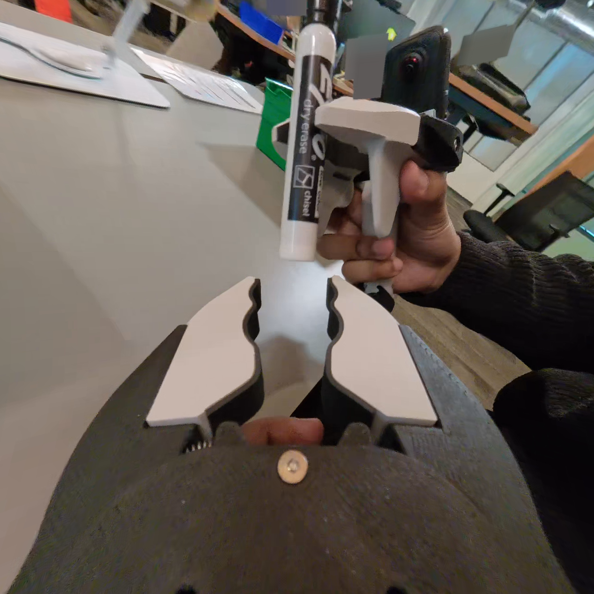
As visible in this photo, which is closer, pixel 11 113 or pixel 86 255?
pixel 86 255

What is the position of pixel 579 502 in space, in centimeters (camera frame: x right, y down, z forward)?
(16.4, 11.9, 14.4)

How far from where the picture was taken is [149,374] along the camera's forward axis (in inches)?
2.89

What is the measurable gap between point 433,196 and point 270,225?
22.0 centimetres

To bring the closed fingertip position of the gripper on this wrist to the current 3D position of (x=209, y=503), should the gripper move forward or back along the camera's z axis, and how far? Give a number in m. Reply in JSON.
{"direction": "back", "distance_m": 0.100}

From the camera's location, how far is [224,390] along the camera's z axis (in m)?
0.07

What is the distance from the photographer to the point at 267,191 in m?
0.39

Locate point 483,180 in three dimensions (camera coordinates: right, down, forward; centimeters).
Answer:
(361.0, -226.0, 483.5)

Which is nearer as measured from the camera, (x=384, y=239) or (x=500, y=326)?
(x=384, y=239)

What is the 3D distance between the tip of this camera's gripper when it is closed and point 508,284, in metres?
0.20

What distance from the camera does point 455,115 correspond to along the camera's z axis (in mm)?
1406

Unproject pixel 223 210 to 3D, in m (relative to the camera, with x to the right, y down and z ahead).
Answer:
(-0.089, -0.106, 0.305)

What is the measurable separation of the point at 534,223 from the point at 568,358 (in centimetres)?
252.2

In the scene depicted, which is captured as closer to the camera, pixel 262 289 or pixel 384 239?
pixel 384 239

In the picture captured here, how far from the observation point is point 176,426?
6.1 centimetres

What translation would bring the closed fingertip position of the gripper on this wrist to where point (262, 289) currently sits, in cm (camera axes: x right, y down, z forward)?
(-3.3, 0.1, 10.4)

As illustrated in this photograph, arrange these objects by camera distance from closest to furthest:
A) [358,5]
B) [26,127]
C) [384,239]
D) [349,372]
[349,372], [384,239], [26,127], [358,5]

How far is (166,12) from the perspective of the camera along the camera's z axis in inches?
130.04

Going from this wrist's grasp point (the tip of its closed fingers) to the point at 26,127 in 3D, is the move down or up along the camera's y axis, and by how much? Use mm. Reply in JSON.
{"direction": "up", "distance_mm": 158}

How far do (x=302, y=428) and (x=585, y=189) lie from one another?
2844mm

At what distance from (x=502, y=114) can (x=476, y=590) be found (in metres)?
1.86

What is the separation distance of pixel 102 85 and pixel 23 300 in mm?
388

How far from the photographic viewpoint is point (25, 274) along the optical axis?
16.2 cm

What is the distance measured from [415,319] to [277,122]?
1.59 metres

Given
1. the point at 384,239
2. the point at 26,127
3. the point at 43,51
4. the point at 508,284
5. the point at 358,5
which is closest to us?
the point at 384,239

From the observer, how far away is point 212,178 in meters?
0.34

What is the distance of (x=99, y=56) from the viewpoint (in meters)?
0.41
